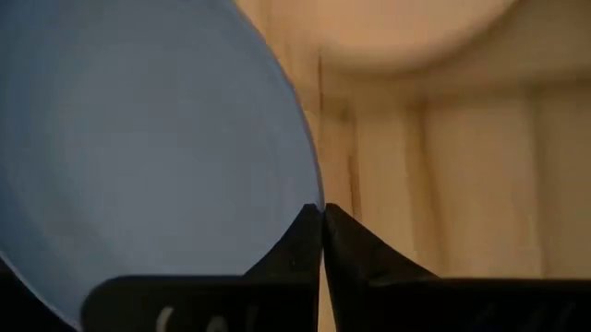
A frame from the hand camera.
Between the point at (111,199) and the point at (337,270), which is at greater depth?
the point at (111,199)

Tell me how far into the scene the point at (438,119) sits, measured from the camera. No need to be exact.
0.22 meters

Depth reading at the point at (70,116)? No need to be exact.
0.15 meters

Give the depth of the point at (548,168) relative to the camera. No need to be exact.
0.20 meters

